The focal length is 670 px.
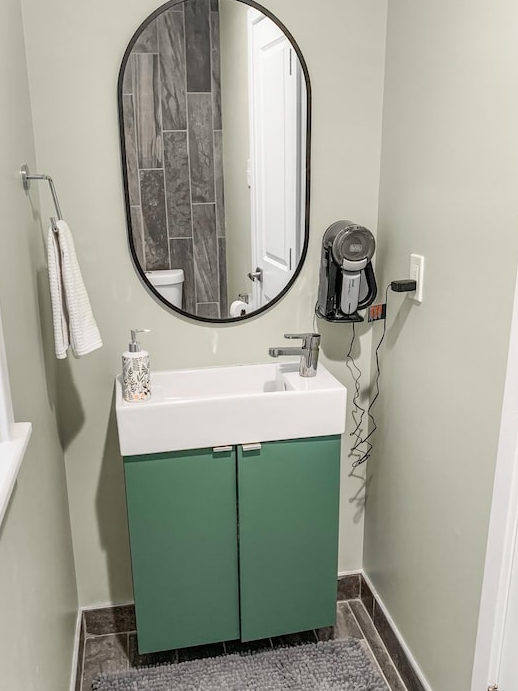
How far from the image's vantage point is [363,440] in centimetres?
224

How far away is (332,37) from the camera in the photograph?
1.94 m

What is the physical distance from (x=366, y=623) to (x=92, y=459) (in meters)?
1.08

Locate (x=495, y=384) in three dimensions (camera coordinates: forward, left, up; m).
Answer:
(1.43, -0.51, -0.08)

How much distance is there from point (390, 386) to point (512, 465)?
26.9 inches

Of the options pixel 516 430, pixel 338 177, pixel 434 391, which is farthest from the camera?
pixel 338 177

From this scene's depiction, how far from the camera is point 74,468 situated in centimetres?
209

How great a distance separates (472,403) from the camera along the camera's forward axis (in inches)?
60.5

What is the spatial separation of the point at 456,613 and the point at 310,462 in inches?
21.7

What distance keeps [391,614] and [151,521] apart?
2.77ft

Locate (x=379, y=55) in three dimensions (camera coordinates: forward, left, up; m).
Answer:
(1.97, -0.35, 0.84)

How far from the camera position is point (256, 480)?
6.26 feet

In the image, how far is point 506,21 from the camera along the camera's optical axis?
52.9 inches

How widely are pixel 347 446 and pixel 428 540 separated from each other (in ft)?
1.67

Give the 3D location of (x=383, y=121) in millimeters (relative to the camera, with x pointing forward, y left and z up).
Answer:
(2000, -368, 662)

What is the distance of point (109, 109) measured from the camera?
1.86 meters

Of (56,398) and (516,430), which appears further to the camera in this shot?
(56,398)

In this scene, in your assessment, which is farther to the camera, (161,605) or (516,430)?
(161,605)

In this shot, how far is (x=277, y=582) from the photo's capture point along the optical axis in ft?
6.59

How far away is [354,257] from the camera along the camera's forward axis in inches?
74.2

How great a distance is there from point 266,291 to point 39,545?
979 millimetres

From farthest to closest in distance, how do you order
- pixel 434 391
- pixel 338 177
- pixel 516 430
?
pixel 338 177, pixel 434 391, pixel 516 430
